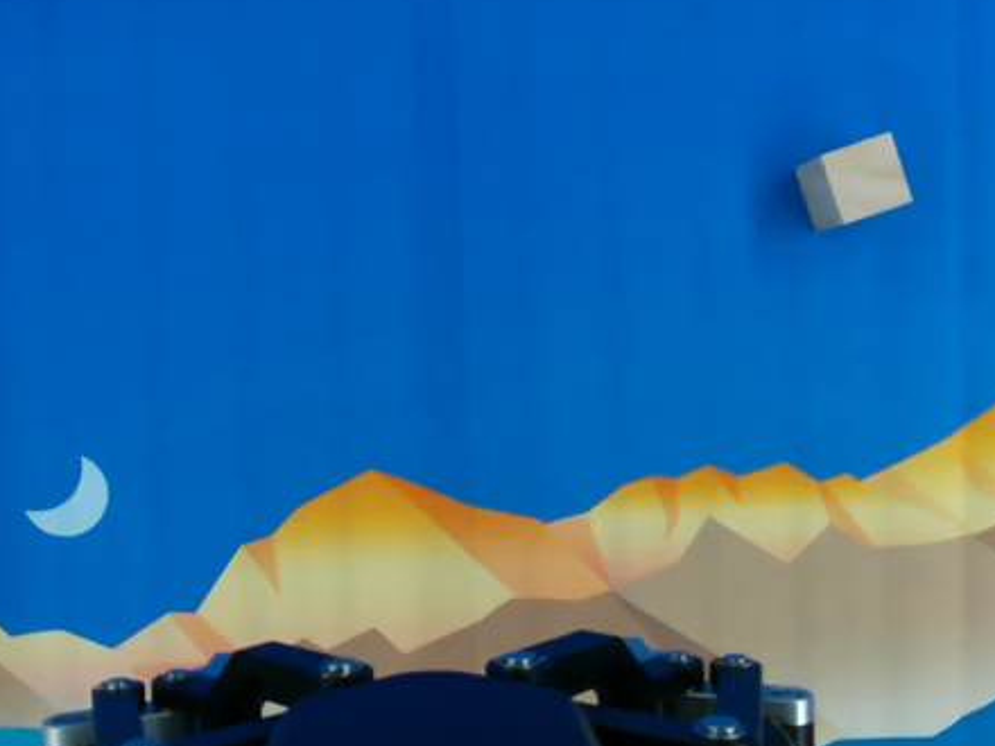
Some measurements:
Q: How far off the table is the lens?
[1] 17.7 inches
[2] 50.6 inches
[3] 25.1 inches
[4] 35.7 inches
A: 1
